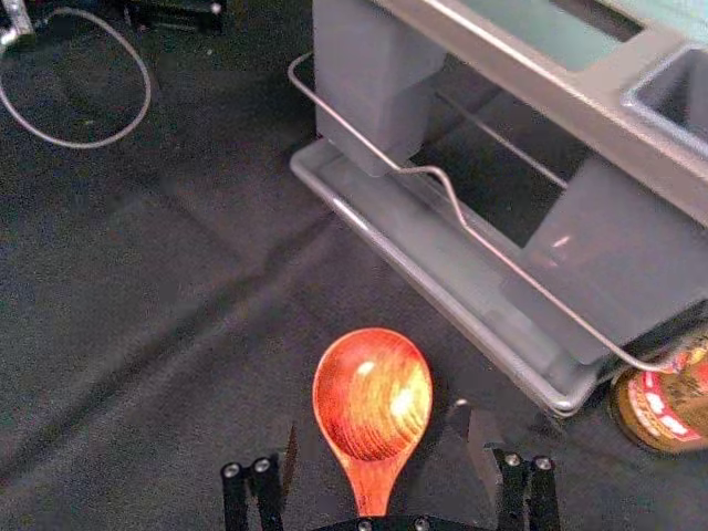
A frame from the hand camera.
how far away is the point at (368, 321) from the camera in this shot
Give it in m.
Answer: 0.271 m.
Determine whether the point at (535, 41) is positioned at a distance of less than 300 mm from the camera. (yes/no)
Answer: Yes.
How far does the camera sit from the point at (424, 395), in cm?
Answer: 22.5 cm.
